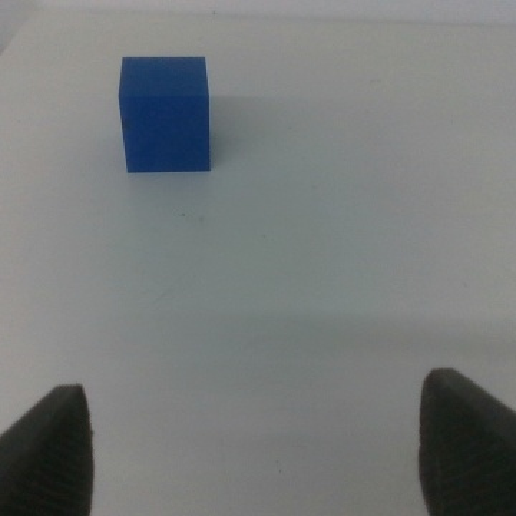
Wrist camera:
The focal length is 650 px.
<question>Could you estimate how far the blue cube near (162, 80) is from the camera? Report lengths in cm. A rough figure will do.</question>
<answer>37</answer>
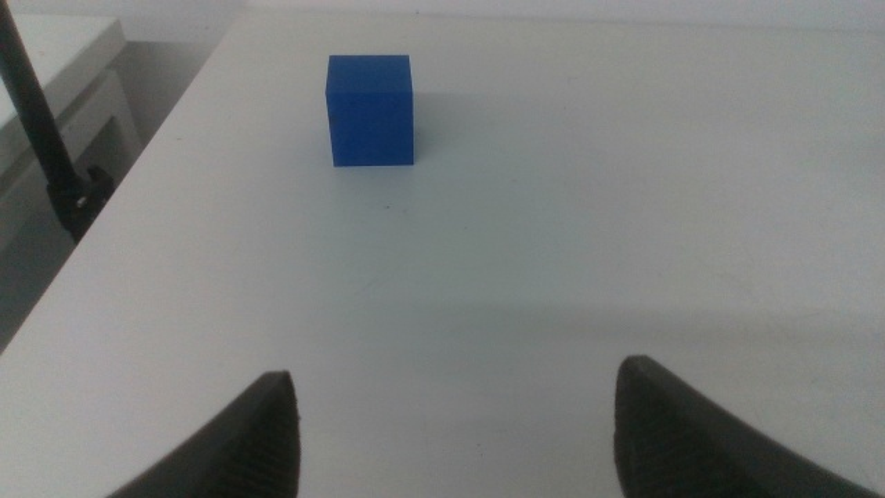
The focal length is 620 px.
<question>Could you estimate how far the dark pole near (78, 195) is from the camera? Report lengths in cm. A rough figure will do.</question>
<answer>46</answer>
